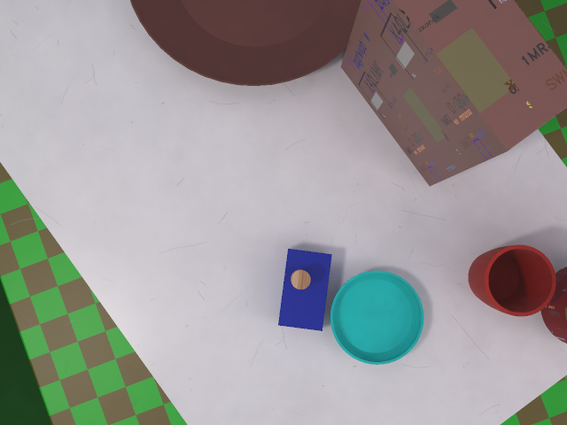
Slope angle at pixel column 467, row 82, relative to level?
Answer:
0°
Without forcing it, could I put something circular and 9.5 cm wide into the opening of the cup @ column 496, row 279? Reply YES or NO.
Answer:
NO
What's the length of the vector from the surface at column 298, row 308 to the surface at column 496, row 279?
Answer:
18.3 cm
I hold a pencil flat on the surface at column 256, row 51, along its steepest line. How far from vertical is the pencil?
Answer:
60°
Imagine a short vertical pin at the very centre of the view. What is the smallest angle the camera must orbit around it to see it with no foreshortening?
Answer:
87°
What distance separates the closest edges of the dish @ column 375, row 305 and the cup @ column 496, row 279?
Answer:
4.7 cm
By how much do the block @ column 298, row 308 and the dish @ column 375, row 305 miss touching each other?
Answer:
0.6 cm
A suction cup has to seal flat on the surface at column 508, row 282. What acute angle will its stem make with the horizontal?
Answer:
90°
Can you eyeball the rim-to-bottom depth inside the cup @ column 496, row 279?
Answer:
7.2 cm
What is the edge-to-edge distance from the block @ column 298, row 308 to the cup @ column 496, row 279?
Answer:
12.4 cm
